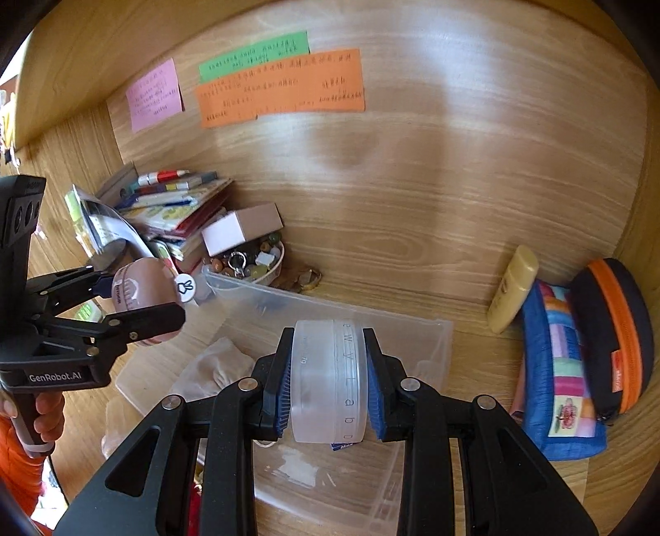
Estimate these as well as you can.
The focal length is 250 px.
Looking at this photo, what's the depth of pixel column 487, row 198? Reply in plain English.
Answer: Around 21 cm.
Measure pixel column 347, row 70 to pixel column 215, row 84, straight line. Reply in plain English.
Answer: I get 16 cm.
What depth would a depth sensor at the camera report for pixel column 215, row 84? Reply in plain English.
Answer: About 22 cm from the camera.
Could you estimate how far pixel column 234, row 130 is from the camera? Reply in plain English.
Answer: Pixel column 234, row 130 sits about 26 cm away.
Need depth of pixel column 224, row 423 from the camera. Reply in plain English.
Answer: Pixel column 224, row 423 sits about 6 cm away.
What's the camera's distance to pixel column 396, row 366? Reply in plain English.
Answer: About 9 cm.
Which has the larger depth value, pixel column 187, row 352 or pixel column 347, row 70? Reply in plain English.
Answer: I'd go with pixel column 187, row 352.
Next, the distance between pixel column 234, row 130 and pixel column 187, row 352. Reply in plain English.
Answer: 28 cm
